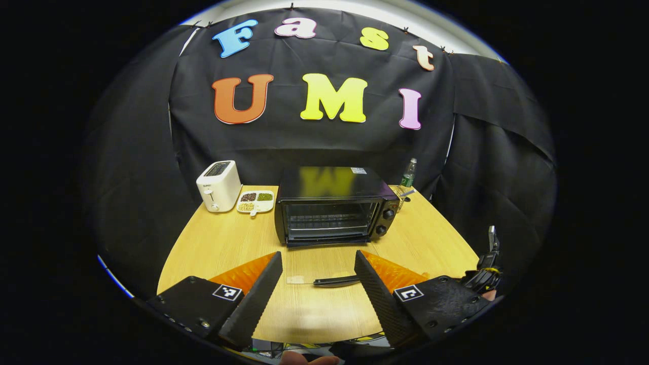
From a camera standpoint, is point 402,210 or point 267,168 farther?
point 267,168

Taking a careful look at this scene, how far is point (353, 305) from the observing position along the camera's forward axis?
270 mm

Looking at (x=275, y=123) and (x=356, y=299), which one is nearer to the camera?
(x=356, y=299)

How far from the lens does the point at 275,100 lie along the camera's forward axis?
0.635 m

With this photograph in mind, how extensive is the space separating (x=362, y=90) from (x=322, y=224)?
73.3 centimetres

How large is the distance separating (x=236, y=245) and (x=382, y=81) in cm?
103.4

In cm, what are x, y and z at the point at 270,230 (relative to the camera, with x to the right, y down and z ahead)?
(-16.9, 16.0, 48.1)

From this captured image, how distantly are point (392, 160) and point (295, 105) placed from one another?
624mm

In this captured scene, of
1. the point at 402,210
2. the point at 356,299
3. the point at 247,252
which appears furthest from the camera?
the point at 402,210

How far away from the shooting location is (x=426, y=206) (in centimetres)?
63.5

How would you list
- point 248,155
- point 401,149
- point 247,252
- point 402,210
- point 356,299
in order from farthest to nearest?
point 401,149 → point 248,155 → point 402,210 → point 247,252 → point 356,299

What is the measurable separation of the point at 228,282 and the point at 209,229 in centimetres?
48.9

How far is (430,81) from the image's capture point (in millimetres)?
599

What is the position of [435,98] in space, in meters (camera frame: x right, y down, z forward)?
(0.680, -0.606, 0.658)

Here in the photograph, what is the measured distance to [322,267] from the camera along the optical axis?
37.6cm

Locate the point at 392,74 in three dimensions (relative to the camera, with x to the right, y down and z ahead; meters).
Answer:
(0.379, -0.700, 0.618)

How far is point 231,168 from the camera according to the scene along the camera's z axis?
57.0cm

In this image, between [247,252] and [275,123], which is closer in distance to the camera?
[247,252]

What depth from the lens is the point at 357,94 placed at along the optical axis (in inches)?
26.69

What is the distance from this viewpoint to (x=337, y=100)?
0.686 metres

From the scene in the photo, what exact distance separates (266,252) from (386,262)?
38.6 cm

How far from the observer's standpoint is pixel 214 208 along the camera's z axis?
48.8cm

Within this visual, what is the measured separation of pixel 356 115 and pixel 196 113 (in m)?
0.804
